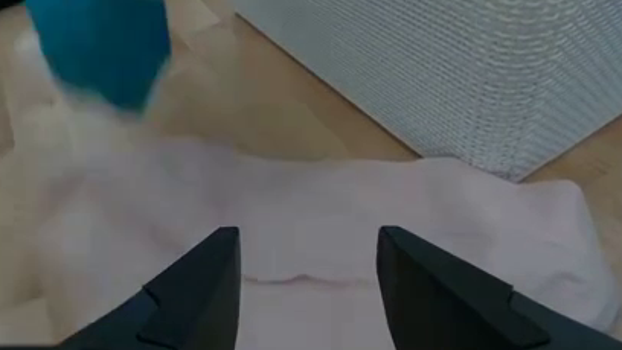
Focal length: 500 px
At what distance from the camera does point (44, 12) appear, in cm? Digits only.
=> 21.7
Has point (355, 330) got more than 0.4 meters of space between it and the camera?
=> nope
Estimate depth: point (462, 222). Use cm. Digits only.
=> 27.7
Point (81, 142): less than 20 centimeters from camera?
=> nope
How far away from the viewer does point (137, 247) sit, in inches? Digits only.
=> 12.3
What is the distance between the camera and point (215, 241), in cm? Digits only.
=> 9.6
